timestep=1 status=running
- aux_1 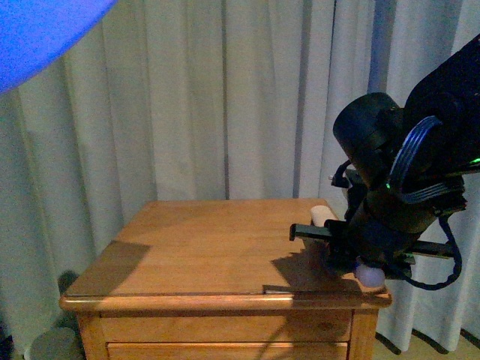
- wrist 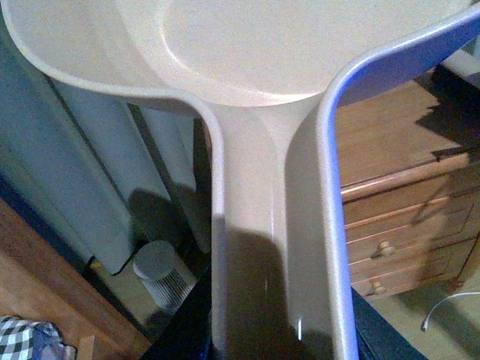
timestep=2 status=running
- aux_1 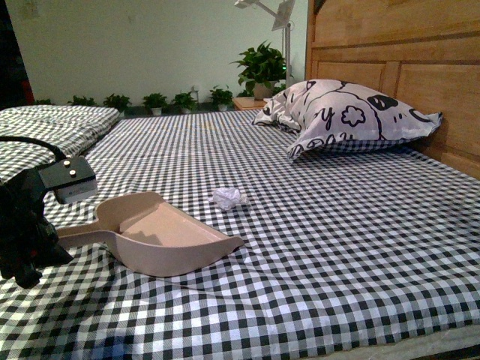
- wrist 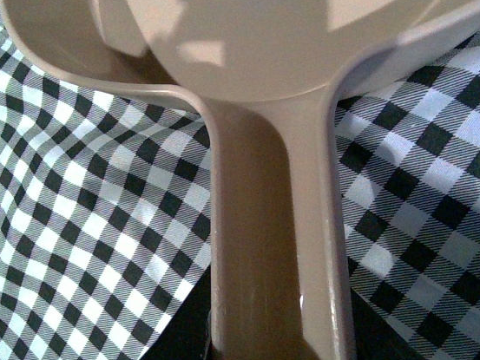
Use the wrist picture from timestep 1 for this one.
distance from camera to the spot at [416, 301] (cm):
82.0
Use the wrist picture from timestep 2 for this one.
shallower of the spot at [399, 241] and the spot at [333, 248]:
spot at [333, 248]
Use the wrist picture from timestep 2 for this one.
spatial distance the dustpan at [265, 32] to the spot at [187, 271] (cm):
11.5
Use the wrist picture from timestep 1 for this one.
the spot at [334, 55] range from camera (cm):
16.3
